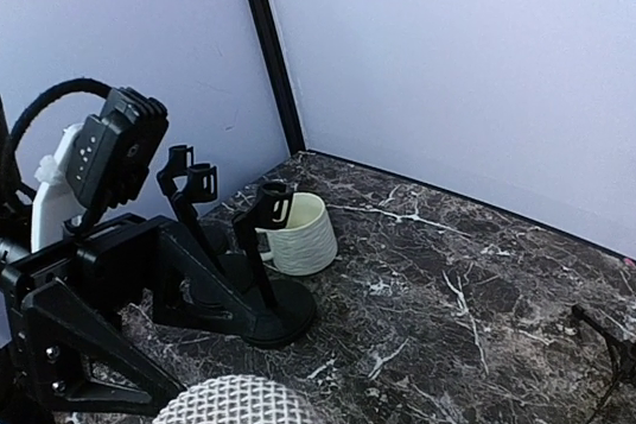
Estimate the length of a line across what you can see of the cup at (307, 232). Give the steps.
True size ≈ 9.5 cm
Opposite edges: (268, 244), (332, 225)
Size in the image = √((332 - 268)² + (244 - 225)²) = 67 px
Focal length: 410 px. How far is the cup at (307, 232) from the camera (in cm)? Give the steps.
Depth = focal length × true size / size in the image = 410 × 9.5 / 67 = 58.1 cm
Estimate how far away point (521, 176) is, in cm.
57.0
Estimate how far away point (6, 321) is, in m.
0.618
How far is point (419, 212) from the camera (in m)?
0.648
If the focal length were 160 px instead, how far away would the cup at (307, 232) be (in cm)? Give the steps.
Depth = focal length × true size / size in the image = 160 × 9.5 / 67 = 22.7 cm
